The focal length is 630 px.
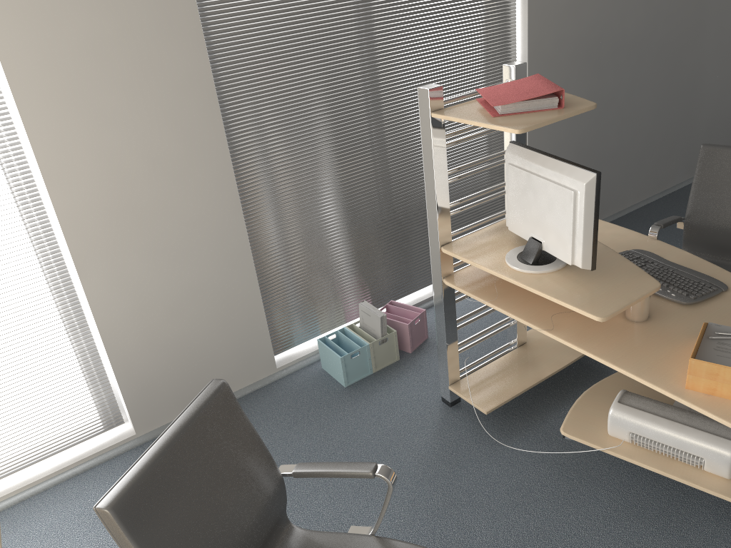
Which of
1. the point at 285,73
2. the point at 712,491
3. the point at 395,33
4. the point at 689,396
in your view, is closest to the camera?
the point at 689,396

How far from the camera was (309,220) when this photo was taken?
3.44 m

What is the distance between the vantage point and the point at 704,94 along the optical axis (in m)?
5.09

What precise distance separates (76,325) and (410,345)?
1731 mm

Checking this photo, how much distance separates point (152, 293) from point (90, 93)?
3.05ft

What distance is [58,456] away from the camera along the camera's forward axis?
3.09 m

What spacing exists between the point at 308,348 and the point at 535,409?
133 centimetres

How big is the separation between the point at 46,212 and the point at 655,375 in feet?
8.01

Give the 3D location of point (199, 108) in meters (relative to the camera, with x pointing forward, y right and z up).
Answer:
(2.83, -0.74, 0.74)

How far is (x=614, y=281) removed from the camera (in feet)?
7.59

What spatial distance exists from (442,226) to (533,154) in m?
0.50

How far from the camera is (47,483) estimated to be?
117 inches

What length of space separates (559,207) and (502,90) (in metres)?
0.52

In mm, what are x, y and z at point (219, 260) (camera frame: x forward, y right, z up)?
(3128, -721, 69)

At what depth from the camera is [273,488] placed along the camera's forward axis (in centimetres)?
184

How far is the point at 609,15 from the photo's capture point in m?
4.16

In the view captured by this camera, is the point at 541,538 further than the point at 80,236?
No

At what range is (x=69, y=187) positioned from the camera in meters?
2.63

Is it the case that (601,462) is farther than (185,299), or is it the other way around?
(185,299)

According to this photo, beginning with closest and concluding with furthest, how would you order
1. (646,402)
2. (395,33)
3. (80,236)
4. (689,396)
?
(689,396) → (646,402) → (80,236) → (395,33)

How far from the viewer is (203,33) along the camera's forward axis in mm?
2806

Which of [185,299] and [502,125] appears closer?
[502,125]

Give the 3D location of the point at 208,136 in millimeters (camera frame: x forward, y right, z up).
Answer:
(2895, -720, 628)
